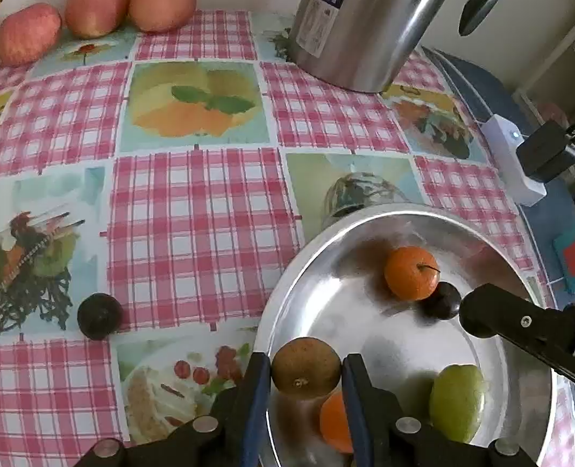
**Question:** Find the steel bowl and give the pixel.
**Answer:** (522, 399)

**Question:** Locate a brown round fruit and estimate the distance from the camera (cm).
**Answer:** (306, 367), 10.8 centimetres

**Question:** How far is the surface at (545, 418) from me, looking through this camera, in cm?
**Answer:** around 16.0 centimetres

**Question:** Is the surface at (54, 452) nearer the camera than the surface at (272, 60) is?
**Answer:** yes

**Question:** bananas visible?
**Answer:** no

